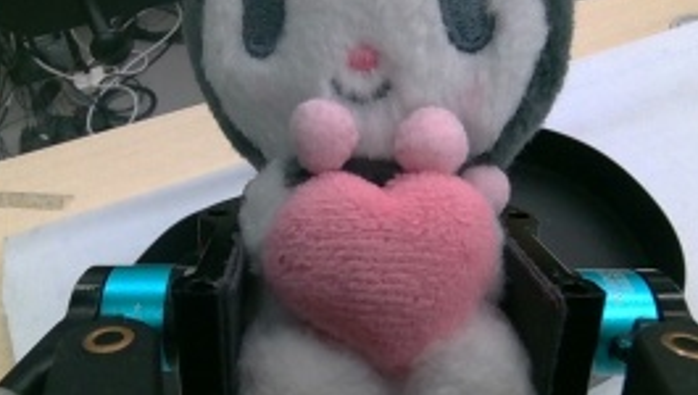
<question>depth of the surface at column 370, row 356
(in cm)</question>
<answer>8.1 cm.</answer>
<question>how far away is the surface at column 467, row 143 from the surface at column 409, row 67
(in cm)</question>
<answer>1.5 cm.</answer>
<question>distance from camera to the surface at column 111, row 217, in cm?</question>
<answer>32.8 cm.</answer>
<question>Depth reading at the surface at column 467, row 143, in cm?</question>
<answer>9.0 cm.</answer>
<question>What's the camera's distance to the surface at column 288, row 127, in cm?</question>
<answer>8.8 cm.</answer>
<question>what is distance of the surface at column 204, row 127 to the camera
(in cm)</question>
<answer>40.1 cm.</answer>
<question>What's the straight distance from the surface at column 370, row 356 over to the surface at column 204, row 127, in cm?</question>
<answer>34.5 cm.</answer>
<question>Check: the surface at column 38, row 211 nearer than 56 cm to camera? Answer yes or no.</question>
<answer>Yes.</answer>
